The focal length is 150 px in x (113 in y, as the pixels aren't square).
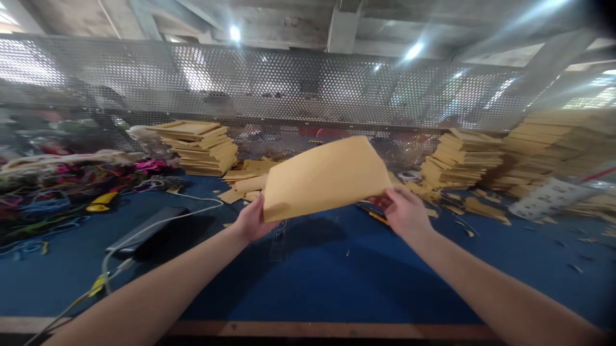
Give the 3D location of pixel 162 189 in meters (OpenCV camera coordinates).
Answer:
(-0.479, 0.072, 0.477)

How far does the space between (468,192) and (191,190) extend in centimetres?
103.0

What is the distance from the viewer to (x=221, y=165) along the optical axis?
53.8 centimetres

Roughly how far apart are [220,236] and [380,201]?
0.31 m

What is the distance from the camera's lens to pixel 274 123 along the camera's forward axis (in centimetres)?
56.0

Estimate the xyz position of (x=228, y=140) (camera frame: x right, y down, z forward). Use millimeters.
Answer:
(-311, -154, 548)

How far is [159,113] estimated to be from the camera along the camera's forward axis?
0.54 m

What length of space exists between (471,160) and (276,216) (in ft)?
2.17

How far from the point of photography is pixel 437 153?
0.62m

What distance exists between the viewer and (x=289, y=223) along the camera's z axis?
0.39 metres

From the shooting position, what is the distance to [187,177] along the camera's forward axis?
550 millimetres

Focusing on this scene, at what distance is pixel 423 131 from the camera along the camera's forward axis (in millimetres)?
562

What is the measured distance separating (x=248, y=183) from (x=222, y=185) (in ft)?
0.36

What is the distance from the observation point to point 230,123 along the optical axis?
21.85 inches

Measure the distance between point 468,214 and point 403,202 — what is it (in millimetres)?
381

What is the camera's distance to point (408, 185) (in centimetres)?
61.3

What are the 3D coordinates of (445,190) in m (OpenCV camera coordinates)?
(0.517, 0.095, 0.585)
